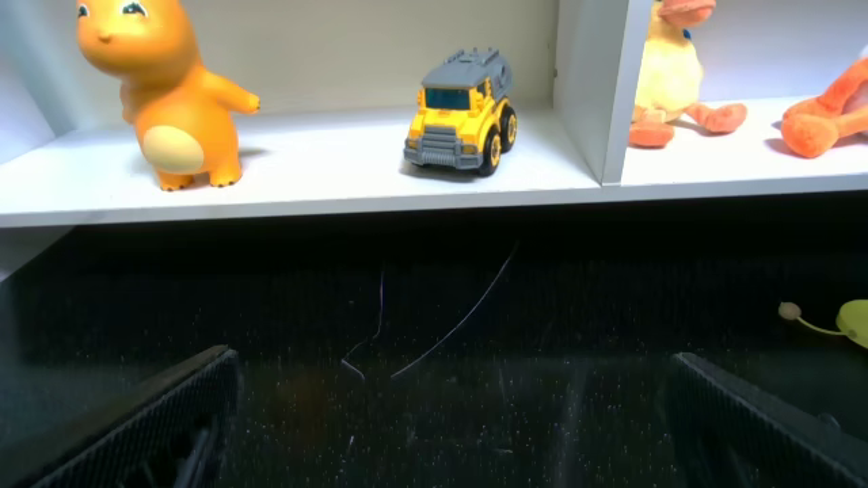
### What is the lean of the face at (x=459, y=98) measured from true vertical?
3 deg

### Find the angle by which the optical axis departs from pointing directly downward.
55 deg

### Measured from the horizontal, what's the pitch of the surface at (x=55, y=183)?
0 deg

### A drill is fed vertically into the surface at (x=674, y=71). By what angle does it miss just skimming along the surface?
22 deg

